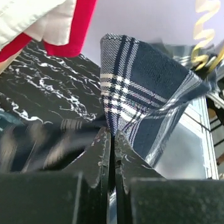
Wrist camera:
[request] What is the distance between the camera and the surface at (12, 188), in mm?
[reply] 33 mm
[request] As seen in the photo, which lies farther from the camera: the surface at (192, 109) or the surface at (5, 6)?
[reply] The surface at (192, 109)
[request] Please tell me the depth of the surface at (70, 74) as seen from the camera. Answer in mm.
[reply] 860 mm
